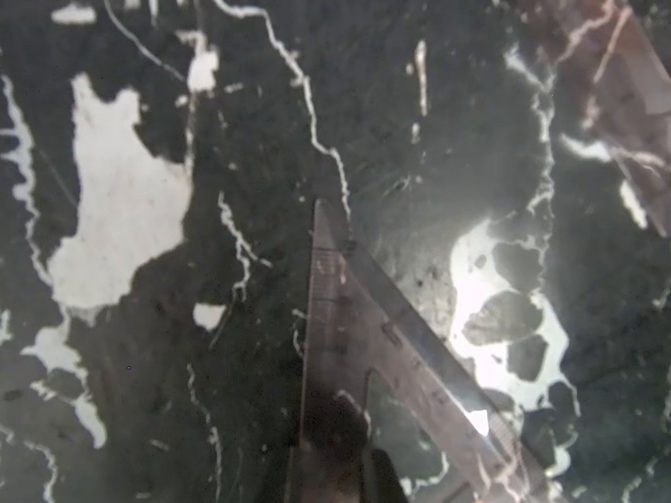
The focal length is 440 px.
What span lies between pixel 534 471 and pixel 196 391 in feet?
0.26

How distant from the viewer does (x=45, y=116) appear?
75 millimetres

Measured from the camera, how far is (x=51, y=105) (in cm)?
7.5

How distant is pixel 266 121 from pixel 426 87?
3.0cm

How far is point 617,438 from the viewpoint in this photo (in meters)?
0.10

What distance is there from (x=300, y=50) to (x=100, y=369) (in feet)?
0.23

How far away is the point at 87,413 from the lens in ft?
0.30

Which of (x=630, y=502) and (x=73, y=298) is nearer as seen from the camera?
(x=73, y=298)

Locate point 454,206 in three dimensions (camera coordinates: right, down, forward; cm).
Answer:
(2.4, -0.9, 8.7)

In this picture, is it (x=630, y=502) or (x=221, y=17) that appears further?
(x=630, y=502)

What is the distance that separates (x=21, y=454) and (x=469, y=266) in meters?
0.10

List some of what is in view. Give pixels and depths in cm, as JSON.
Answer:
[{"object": "larger set square", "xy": [568, 12], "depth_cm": 7.9}, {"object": "small set square", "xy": [400, 359], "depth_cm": 9.5}]

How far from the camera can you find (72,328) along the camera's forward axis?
8.6 centimetres

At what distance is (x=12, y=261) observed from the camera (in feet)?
0.27

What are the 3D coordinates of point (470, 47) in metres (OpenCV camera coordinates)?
(0.025, -0.036, 0.079)

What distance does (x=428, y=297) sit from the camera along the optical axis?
91mm

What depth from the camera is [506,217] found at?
8.9 cm
